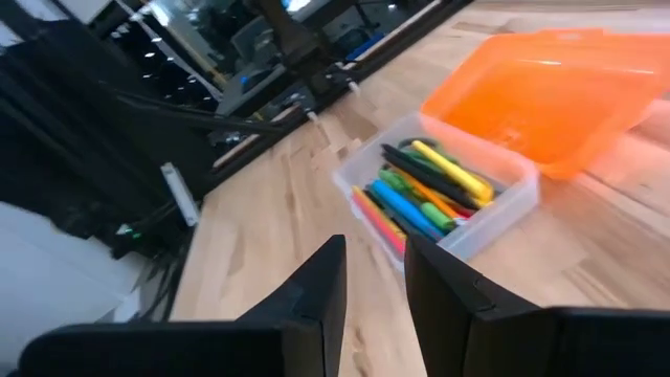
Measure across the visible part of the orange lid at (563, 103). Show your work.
Actual size ~ 22.1 cm
Opposite edges: (424, 103), (649, 103)
Size in pixels = 649 - 424 = 225 px
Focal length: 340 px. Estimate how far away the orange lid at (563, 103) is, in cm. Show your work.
Depth = focal length * actual size / size in pixels = 340 * 22.1 / 225 = 33.4 cm
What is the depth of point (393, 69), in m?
0.676
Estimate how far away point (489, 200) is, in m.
0.289
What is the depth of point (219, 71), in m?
3.526
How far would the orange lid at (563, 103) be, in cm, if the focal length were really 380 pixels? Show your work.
Depth = focal length * actual size / size in pixels = 380 * 22.1 / 225 = 37.3 cm
